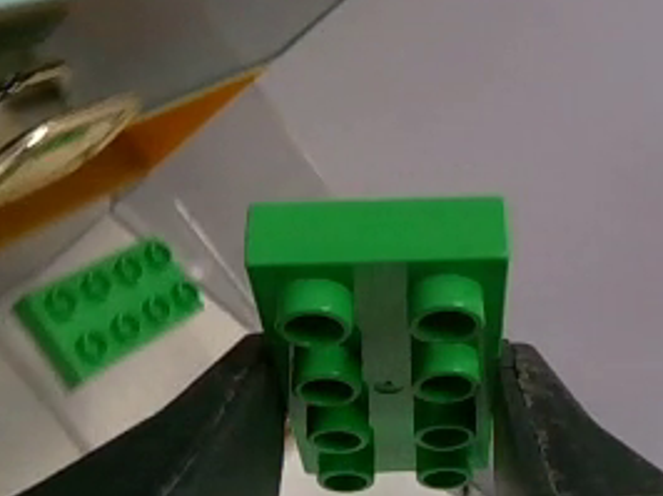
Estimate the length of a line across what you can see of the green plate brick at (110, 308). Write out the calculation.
Actual span ≈ 3.1 cm
Edge pixels: (86, 267), (136, 351)
Apparent span = sqrt((136 - 86)^2 + (351 - 267)^2) = 98 px
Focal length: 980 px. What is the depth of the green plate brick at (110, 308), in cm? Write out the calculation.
Depth = focal length * actual span / apparent span = 980 * 3.1 / 98 = 31.0 cm
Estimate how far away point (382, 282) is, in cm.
11.9
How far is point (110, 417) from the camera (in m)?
0.410
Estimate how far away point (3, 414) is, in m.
0.373
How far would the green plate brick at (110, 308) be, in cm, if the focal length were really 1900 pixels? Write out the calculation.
Depth = focal length * actual span / apparent span = 1900 * 3.1 / 98 = 60.1 cm
